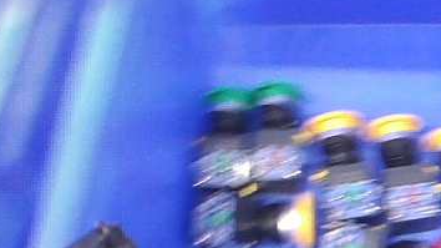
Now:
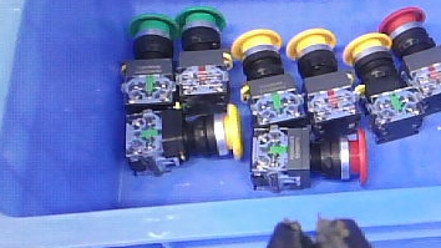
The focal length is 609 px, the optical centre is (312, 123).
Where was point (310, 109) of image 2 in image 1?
[389, 204]
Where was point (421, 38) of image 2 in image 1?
out of view
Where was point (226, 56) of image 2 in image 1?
[303, 135]
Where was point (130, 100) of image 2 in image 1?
[201, 179]
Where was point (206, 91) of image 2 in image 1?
[281, 175]
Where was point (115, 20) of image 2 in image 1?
[189, 87]
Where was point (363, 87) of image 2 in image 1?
out of view
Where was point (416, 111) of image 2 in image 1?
out of view
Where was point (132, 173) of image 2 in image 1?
out of view
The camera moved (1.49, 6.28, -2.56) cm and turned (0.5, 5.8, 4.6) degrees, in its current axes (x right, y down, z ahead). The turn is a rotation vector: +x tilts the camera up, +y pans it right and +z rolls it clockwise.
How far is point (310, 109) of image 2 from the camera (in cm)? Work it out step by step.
Same point in image 1: (389, 204)
Lens distortion: small
Without the rotation = (389, 204) rotated by (-0.5, -5.8, -4.6) degrees = (333, 205)
Parallax in y = 205 - 109 = 96 px
Pixels from centre = 205 - 123 = 82 px
Depth = (focal length × move down - pixels from centre × move ahead) / parallax = (609 × 6.28 - 82 × (-2.56)) / 96 = (3824.52 - (-209.92)) / 96 = 4034.44 / 96 = 42.0 cm
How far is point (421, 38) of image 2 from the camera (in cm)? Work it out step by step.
Same point in image 1: out of view, so can't triangulate
Estimated depth ≈ 45.0 cm
